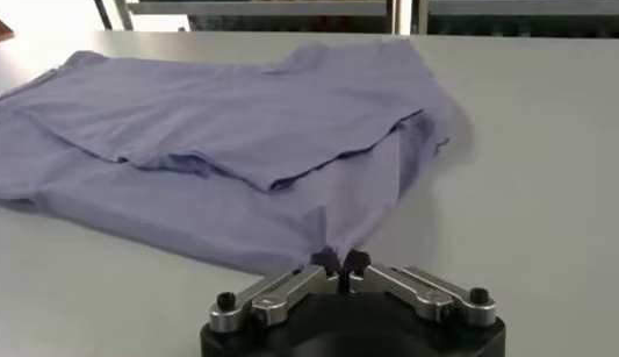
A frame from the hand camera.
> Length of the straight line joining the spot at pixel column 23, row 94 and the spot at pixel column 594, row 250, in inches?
24.7
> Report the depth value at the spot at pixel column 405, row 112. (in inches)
13.8
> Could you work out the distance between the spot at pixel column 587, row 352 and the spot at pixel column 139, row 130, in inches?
15.4
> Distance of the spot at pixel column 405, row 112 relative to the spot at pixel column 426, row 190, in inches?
3.8
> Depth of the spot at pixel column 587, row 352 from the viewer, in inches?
7.1
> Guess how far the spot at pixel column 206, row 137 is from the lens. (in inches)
14.1
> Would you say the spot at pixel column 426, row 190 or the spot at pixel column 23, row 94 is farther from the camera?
spot at pixel column 23, row 94
